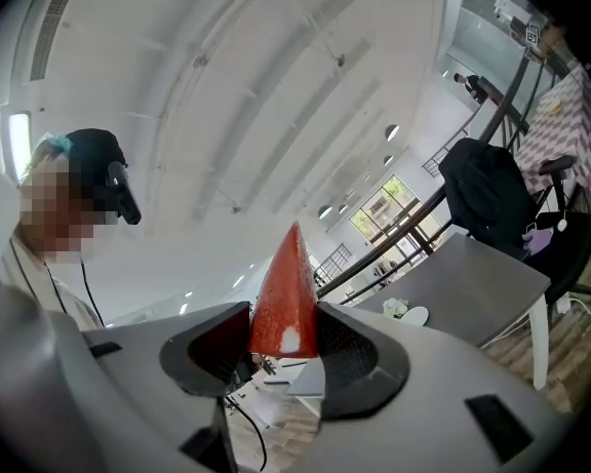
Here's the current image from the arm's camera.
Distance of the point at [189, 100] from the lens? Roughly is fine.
About 4 ft from the camera.
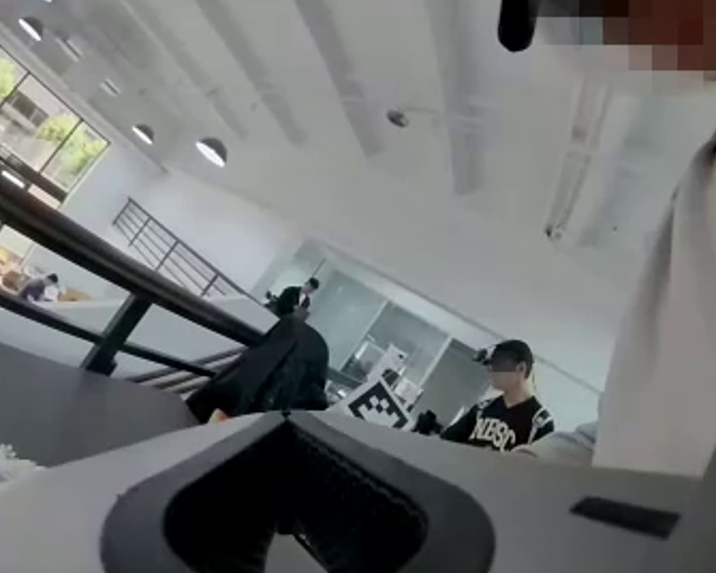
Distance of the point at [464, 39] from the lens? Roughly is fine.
About 6 ft from the camera.
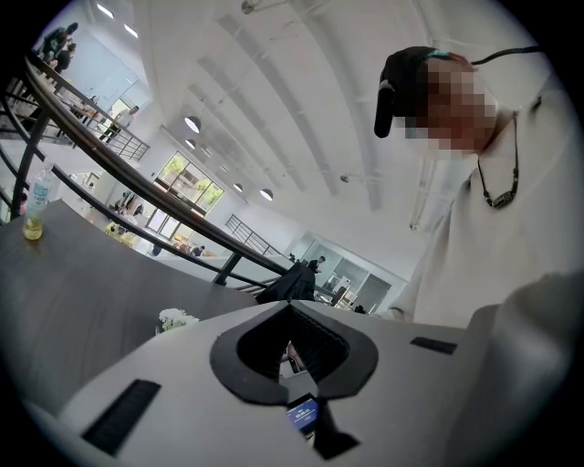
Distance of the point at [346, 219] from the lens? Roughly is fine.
About 13 ft from the camera.
